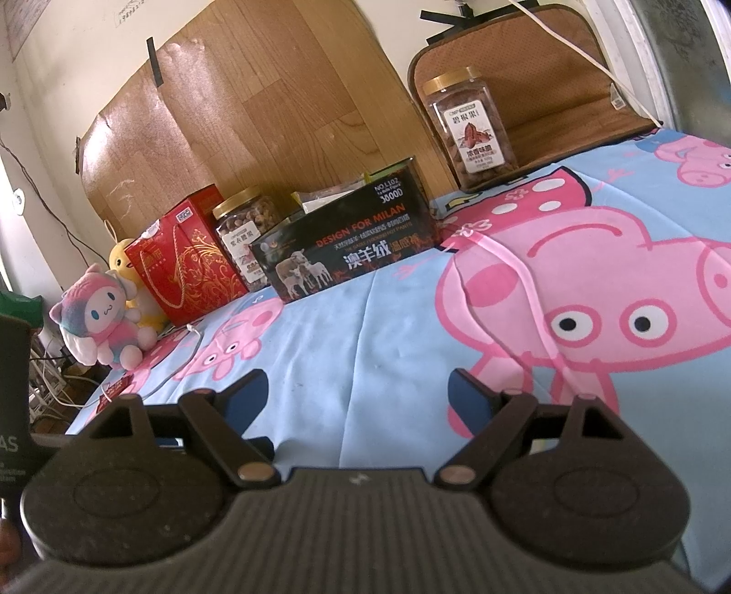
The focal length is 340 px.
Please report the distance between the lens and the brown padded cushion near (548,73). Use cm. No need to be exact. 40
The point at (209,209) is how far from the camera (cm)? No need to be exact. 51
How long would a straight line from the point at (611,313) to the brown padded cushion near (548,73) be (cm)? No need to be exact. 49
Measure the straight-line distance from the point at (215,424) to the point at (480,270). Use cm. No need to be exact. 21
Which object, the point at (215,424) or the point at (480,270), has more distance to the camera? point at (480,270)
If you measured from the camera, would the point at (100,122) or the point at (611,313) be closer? point at (611,313)
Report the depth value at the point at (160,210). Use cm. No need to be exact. 64
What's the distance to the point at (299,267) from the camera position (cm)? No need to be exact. 36
